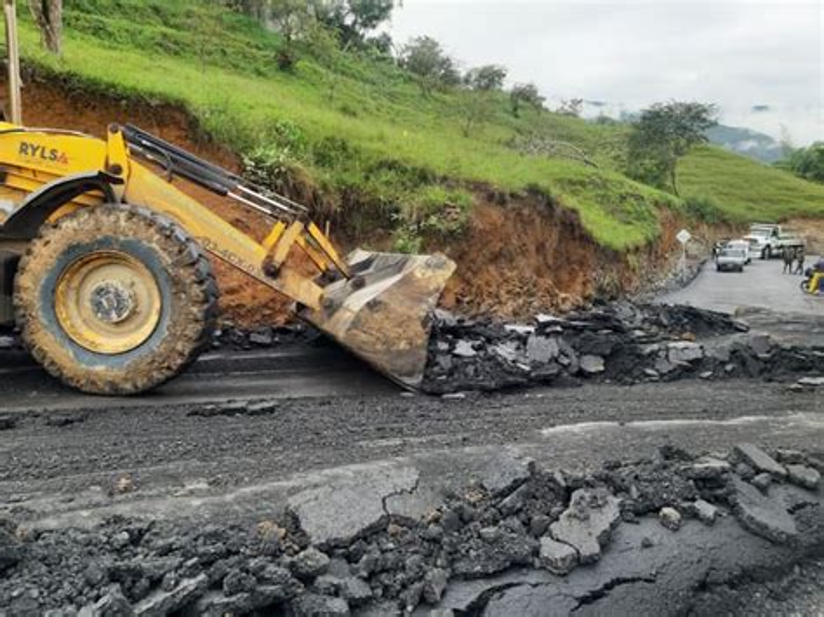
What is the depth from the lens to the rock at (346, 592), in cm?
324.8
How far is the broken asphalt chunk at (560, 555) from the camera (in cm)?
372.9
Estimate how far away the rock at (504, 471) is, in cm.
435.5
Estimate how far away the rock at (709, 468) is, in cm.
470.9
